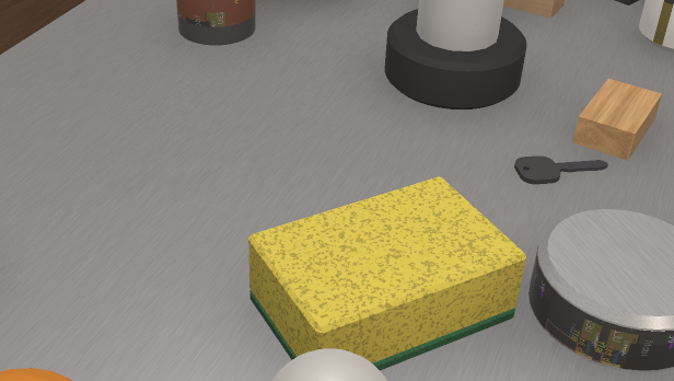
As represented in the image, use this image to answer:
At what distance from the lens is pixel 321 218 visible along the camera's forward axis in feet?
1.45

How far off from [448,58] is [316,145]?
10.4 centimetres

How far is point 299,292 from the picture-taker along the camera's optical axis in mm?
398

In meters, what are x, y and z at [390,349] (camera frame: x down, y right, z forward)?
(0.072, 0.024, 0.411)

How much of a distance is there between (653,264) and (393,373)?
5.23 inches

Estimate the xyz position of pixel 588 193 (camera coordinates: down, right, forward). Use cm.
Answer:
(0.2, 14.6, 53.6)

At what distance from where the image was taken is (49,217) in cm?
49.8

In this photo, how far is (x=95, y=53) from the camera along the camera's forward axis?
653 mm

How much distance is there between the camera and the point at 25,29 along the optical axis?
2.21m

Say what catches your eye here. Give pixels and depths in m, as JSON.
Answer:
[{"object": "sponge", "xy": [385, 275], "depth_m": 0.409}, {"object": "key", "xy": [552, 170], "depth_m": 0.548}]

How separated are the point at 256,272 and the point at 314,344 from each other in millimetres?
58

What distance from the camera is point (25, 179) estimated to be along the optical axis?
52.6cm

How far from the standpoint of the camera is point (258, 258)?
1.387ft

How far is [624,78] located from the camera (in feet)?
2.13

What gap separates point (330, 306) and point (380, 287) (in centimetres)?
2.5
